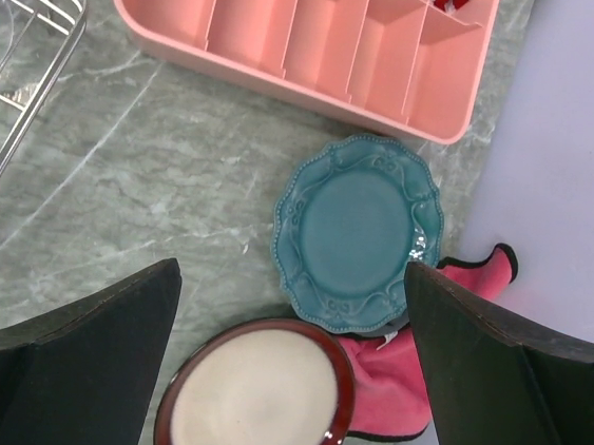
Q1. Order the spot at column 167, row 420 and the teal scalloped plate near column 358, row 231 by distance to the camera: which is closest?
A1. the spot at column 167, row 420

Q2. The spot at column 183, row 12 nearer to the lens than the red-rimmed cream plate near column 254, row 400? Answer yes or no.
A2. yes

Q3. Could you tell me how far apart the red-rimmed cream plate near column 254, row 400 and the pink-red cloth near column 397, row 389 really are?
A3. 15.7 cm

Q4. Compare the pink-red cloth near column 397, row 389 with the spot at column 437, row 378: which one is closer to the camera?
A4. the spot at column 437, row 378

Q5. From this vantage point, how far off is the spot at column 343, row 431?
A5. 44.5 cm

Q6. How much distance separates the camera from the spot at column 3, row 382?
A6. 6.5 cm

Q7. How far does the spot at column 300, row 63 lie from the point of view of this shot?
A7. 39.2 cm

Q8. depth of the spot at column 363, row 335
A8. 44.2 cm

